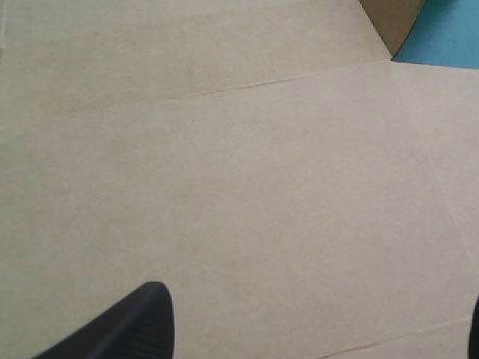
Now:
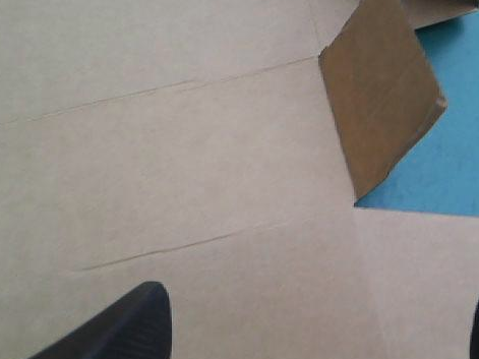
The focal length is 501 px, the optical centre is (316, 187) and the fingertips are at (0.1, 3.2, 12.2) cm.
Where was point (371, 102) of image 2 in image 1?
out of view
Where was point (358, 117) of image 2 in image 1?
out of view
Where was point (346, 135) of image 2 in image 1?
[380, 20]
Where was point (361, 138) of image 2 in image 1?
[393, 10]
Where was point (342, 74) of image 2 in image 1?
out of view
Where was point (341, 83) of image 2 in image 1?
out of view
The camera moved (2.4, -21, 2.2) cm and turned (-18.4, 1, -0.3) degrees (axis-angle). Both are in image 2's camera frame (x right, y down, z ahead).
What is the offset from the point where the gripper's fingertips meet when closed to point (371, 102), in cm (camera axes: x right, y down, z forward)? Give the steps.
Match in image 1: out of view, so can't triangulate
Depth by eye ≈ 27.4 cm
Right of the camera = (x - centre x) · depth / focal length = (371 - 316) · 27.4 / 501 = 3.0 cm
Down from the camera = (y - centre y) · depth / focal length = (102 - 187) · 27.4 / 501 = -4.6 cm
From the fingertips = (right, down, depth) - fingertips = (3.0, -4.6, 27.4) - (0.1, 3.2, 12.2) = (2.9, -7.8, 15.2) cm
If I closed now, would that point be between the fingertips? no
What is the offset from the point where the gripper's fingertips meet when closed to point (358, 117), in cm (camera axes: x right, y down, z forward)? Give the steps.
Match in image 1: out of view, so can't triangulate
Depth by eye ≈ 28.8 cm
Right of the camera = (x - centre x) · depth / focal length = (358 - 316) · 28.8 / 501 = 2.4 cm
Down from the camera = (y - centre y) · depth / focal length = (117 - 187) · 28.8 / 501 = -4.0 cm
From the fingertips = (right, down, depth) - fingertips = (2.4, -4.0, 28.8) - (0.1, 3.2, 12.2) = (2.3, -7.2, 16.6) cm
If I closed now, would that point be between the fingertips? no
